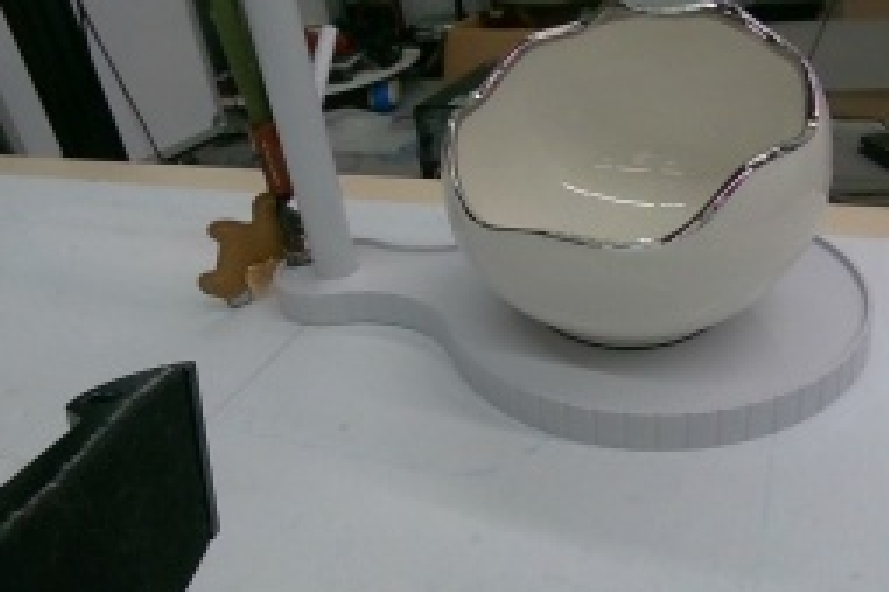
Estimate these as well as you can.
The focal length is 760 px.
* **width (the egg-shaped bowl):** 12.5cm
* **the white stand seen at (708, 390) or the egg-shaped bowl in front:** The white stand
